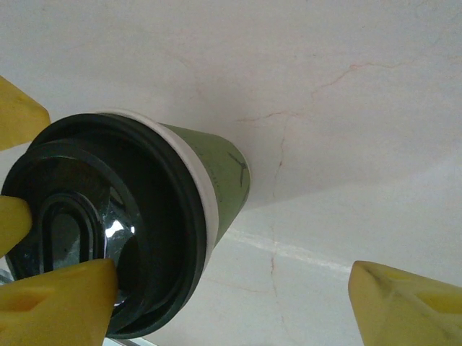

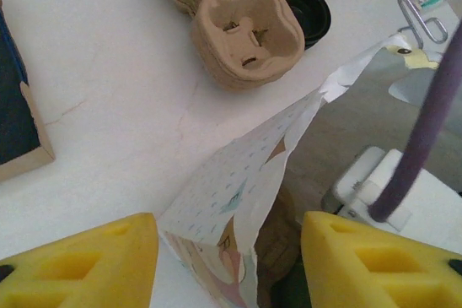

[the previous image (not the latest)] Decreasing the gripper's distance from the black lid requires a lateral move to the left.
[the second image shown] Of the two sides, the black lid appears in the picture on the right.
